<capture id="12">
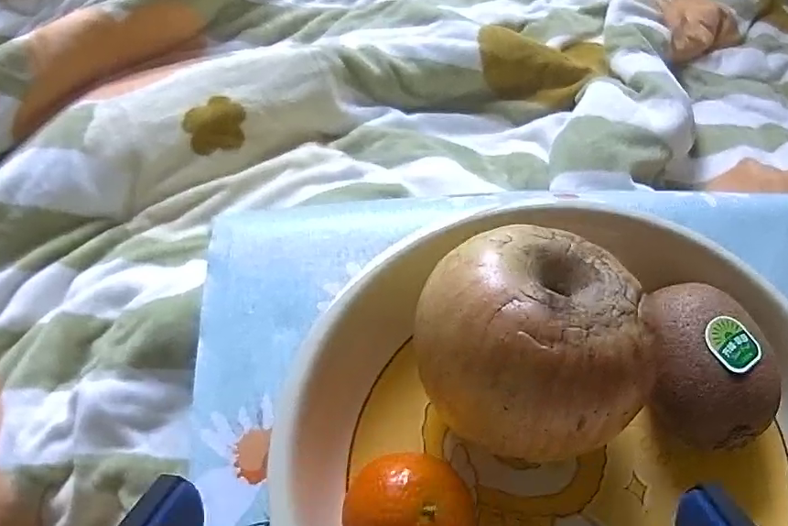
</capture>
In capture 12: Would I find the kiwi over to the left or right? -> Right
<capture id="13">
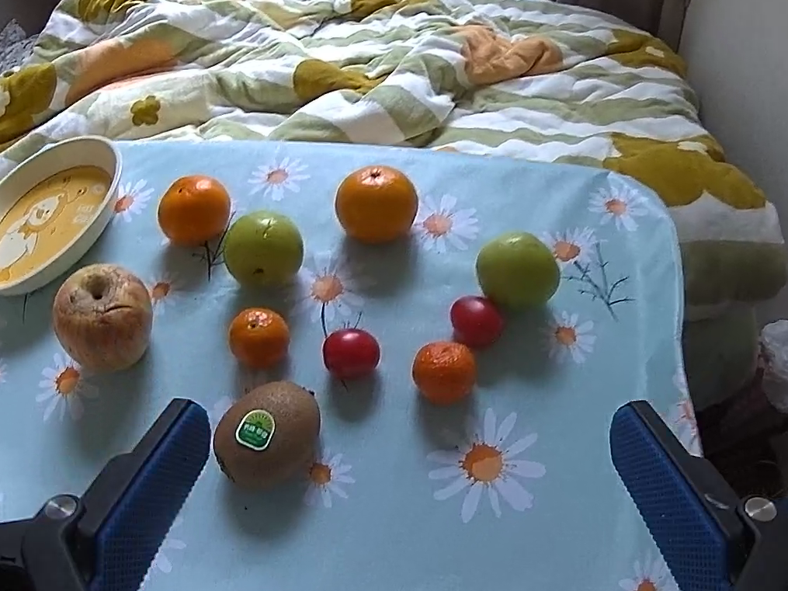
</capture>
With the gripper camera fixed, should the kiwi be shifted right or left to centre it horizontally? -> Right
